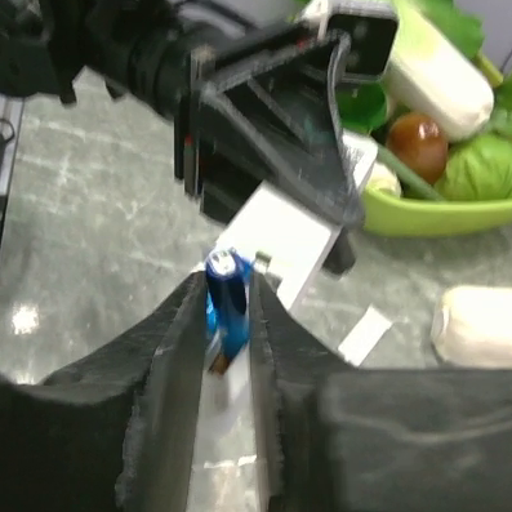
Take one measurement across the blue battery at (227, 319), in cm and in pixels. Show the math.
Physical size ≈ 3.4 cm
Opposite edges: (227, 250), (227, 359)
Apparent size = 359 − 250 = 109 px
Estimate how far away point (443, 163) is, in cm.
53.0
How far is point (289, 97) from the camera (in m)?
0.238
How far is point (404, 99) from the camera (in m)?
0.554
